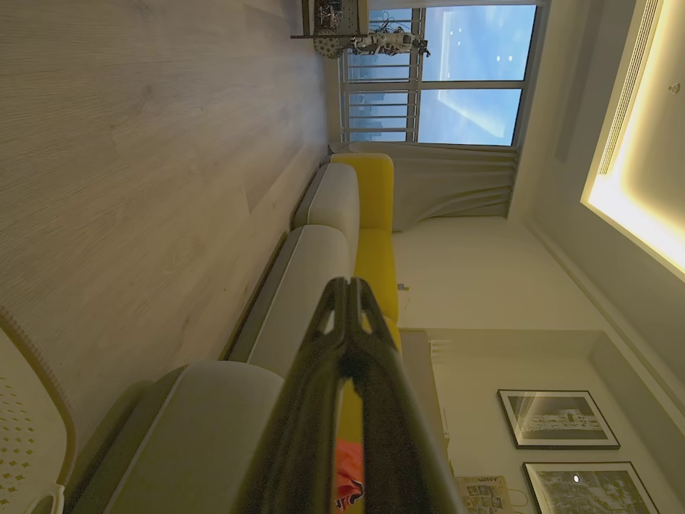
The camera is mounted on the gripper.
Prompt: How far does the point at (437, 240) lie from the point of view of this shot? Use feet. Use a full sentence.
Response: In this image, the depth of the point at (437, 240) is roughly 11.7 feet.

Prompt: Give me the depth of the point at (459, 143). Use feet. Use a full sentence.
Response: The point at (459, 143) has a depth from the camera of 12.0 feet.

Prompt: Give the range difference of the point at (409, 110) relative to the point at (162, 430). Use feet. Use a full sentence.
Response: The point at (409, 110) sits deeper in the scene than the point at (162, 430), by 10.0 feet.

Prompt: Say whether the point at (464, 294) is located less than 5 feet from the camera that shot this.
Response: no

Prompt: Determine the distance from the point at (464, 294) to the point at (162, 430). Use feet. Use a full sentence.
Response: A straight line from the point at (464, 294) to the point at (162, 430) would be 8.3 feet long.

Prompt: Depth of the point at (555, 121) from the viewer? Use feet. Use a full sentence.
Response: Relative to the camera, the point at (555, 121) sits at a depth of 10.5 feet.

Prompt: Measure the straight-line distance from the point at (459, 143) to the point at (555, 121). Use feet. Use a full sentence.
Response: The point at (555, 121) lies at a distance from the point at (459, 143) of about 3.0 feet.

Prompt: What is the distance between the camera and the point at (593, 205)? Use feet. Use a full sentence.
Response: Relative to the camera, the point at (593, 205) sits at a depth of 9.2 feet.

